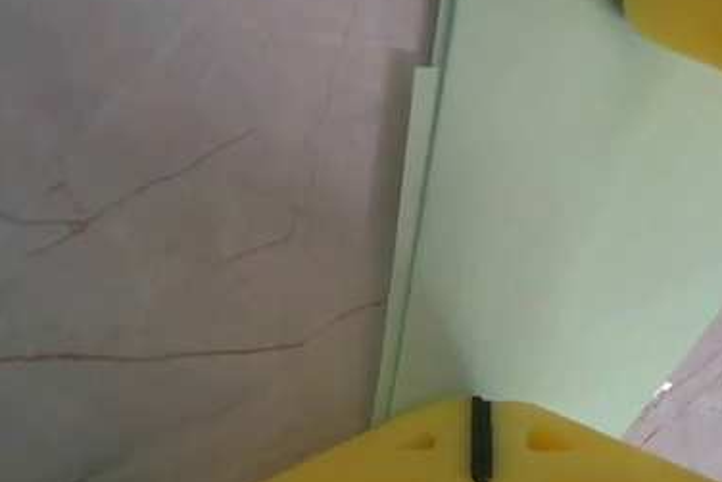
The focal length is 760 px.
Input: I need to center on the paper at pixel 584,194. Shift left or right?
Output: Right.
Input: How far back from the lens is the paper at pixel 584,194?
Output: Approx. 9.8 cm.
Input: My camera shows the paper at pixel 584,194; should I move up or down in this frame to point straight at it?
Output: Up.
